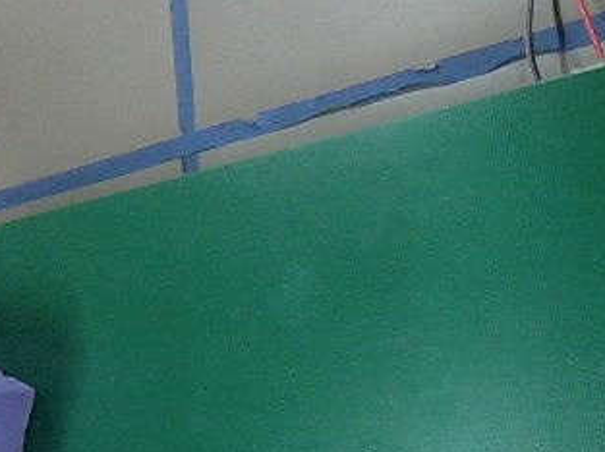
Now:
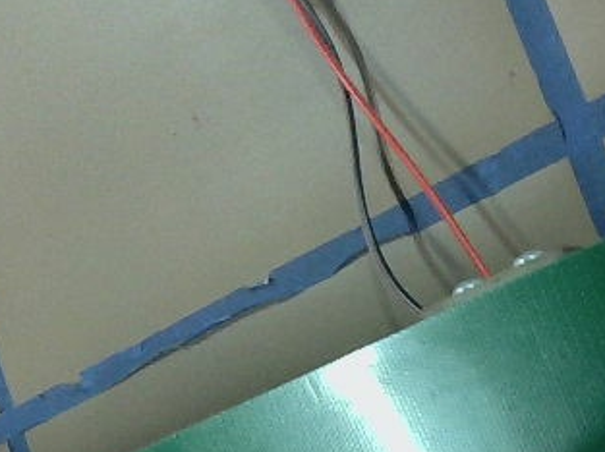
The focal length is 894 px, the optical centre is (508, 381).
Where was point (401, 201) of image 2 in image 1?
[557, 25]
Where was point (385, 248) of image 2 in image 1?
[538, 58]
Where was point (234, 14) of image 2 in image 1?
out of view
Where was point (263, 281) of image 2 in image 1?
[430, 66]
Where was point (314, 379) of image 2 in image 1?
[477, 104]
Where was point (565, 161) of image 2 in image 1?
out of view
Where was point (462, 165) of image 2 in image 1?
out of view
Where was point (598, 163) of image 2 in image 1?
out of view
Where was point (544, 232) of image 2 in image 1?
out of view
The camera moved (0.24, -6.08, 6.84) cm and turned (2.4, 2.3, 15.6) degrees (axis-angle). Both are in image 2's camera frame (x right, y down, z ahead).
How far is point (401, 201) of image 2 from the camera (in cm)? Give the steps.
In image 1: (557, 25)
Lens distortion: small
With the camera's turn undone = (557, 25) rotated by (-2.4, -2.3, -15.6) degrees = (430, 72)
Shift in y = 72 - 201 = -129 px
Pixels from centre = 72 - 381 = -309 px
Depth = (focal length * move down - pixels from centre * move ahead) / shift = (894 * (-6.08) - (-309) * 6.84) / (-129) = (-5435.52 - (-2113.56)) / (-129) = -3321.96 / (-129) = 25.8 cm
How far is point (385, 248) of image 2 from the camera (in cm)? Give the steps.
In image 1: (538, 58)
Lens distortion: small
With the camera's turn undone = (538, 58) rotated by (-2.4, -2.3, -15.6) degrees = (421, 107)
Shift in y = 107 - 248 = -141 px
Pixels from centre = 107 - 381 = -274 px
Depth = (focal length * move down - pixels from centre * move ahead) / shift = (894 * (-6.08) - (-274) * 6.84) / (-141) = (-5435.52 - (-1874.16)) / (-141) = -3561.36 / (-141) = 25.3 cm
